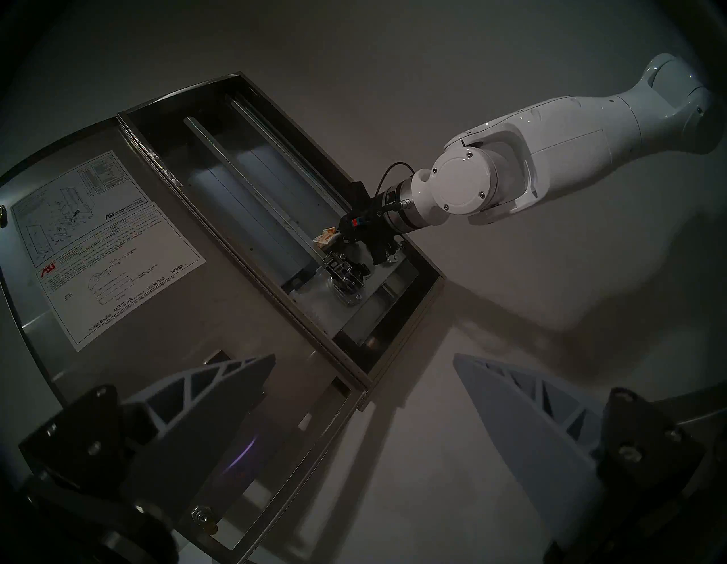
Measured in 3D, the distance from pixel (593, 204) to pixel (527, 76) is 326 mm.
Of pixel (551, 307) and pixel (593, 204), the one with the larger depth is pixel (551, 307).
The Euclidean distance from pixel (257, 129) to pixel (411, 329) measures 517 mm.
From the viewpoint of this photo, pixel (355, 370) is 428 mm away.
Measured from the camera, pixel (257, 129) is 548 mm away.
